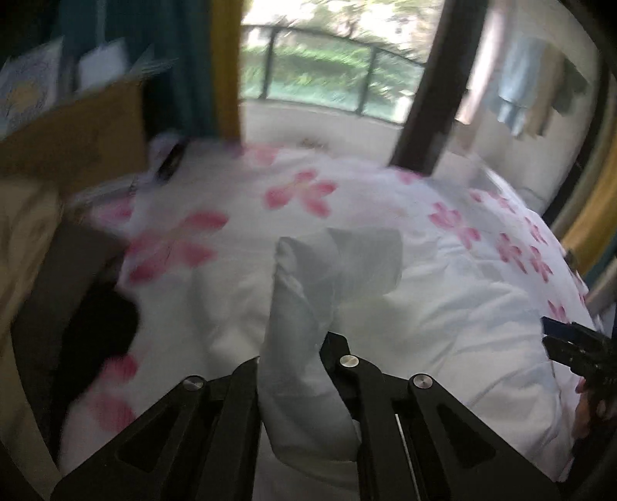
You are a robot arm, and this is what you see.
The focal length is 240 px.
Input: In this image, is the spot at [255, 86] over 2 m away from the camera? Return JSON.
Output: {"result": false}
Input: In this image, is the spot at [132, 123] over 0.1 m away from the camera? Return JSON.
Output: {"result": true}
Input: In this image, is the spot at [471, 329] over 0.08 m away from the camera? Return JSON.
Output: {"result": true}
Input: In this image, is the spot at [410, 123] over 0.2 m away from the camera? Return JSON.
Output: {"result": true}
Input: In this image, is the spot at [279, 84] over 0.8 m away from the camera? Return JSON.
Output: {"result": true}
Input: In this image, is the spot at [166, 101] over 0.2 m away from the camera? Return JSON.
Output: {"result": true}
